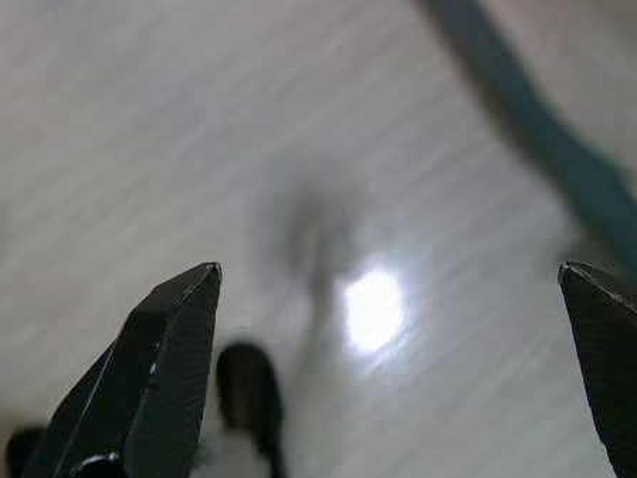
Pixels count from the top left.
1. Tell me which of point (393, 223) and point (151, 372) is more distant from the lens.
point (393, 223)
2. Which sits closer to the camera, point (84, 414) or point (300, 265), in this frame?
point (84, 414)
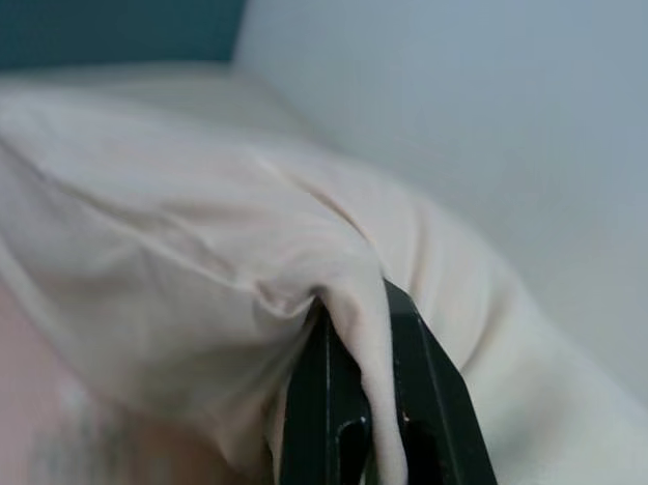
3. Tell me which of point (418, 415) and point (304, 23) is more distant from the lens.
point (304, 23)
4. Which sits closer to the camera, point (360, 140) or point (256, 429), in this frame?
point (256, 429)
